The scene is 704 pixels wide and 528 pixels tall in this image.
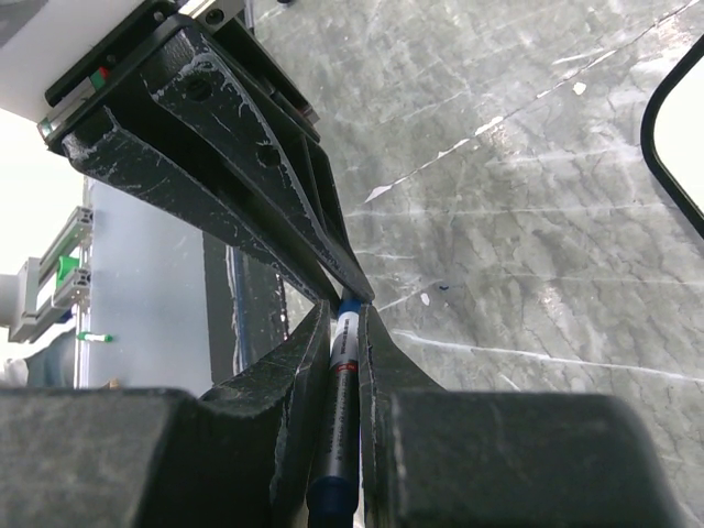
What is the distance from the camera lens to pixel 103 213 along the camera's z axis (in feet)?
2.387

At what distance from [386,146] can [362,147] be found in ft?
0.081

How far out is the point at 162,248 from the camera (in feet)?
1.774

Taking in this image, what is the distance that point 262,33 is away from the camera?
1.493 ft

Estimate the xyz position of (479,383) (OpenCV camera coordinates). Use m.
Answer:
(0.065, 0.067, 0.236)

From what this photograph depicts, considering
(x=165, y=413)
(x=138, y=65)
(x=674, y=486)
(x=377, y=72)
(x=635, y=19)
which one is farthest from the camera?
(x=377, y=72)

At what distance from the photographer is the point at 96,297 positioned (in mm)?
695

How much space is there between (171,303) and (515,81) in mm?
430

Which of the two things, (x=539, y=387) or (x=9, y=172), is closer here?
(x=539, y=387)

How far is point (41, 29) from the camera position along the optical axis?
11.5 cm

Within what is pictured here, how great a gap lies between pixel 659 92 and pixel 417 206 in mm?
142

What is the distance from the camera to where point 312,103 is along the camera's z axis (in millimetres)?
377

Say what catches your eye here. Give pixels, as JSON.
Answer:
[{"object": "marker", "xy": [342, 369]}]

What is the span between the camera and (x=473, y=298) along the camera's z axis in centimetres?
24.6

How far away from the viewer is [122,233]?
0.649 metres

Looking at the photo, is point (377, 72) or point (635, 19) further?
point (377, 72)

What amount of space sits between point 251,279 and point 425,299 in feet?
0.622

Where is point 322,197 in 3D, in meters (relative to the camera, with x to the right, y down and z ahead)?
(-0.018, -0.030, 0.205)
